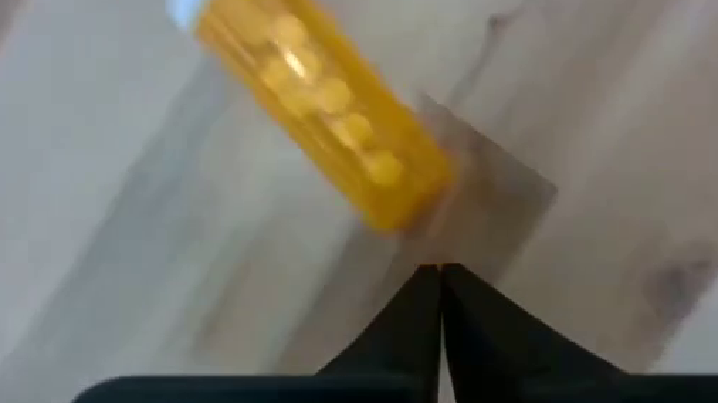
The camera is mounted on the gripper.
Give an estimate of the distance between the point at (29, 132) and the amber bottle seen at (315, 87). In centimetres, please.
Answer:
7.4 cm
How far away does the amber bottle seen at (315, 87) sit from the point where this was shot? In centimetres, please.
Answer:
9.6 cm
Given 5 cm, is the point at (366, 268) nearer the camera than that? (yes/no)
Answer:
no
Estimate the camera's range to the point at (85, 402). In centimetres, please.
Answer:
3.8 cm
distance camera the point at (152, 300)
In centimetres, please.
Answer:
11.6 cm
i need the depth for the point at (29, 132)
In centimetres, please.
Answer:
11.7 cm
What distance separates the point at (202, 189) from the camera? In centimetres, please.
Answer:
11.4 cm
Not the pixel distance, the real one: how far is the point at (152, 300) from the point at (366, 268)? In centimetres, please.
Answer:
5.3 cm
